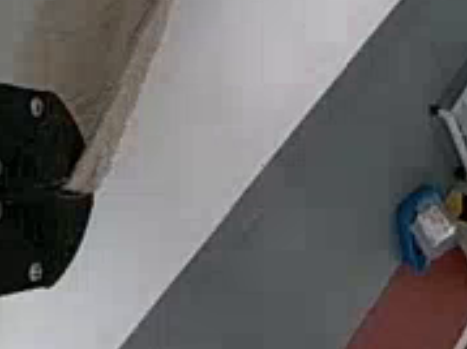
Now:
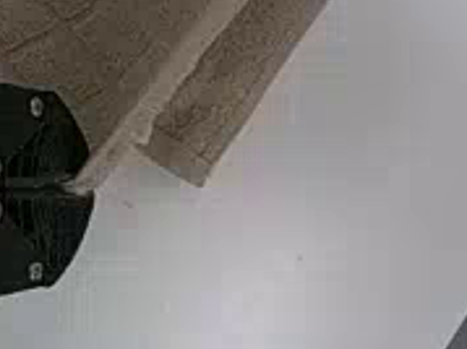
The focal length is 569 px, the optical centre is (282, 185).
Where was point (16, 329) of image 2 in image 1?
out of view
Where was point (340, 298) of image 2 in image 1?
out of view
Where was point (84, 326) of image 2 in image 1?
out of view
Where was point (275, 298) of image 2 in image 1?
out of view
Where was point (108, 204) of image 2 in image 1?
out of view
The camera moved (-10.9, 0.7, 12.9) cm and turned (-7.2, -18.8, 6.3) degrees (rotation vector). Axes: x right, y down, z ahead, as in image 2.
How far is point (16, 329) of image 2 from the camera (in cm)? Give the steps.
Same point in image 1: out of view, so can't triangulate
Depth ≈ 28.0 cm
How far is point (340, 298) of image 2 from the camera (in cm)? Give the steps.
Same point in image 1: out of view, so can't triangulate
Depth ≈ 36.8 cm
